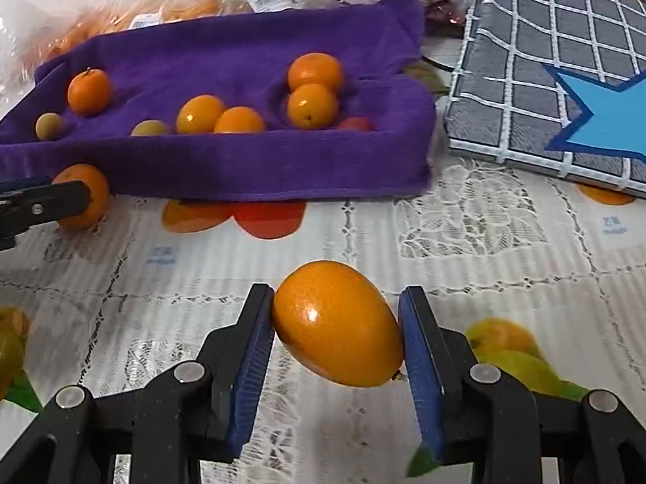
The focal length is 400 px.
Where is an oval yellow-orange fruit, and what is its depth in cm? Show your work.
Location: (339, 325)
Endpoints: (302, 364), (378, 289)
Size in pixels = √((378 − 302)² + (364 − 289)²) = 107 px
Physical size ≈ 3.1 cm
Distance = focal length × physical size / size in pixels = 400 × 3.1 / 107 = 11.6 cm
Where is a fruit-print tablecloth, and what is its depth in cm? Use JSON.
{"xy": [526, 247], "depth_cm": 18.5}
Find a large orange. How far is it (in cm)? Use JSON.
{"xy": [94, 201], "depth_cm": 20.3}
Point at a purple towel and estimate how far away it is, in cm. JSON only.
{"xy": [231, 155], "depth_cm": 20.7}
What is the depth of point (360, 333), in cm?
10.6
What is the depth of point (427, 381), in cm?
8.2
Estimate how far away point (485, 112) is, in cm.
23.1
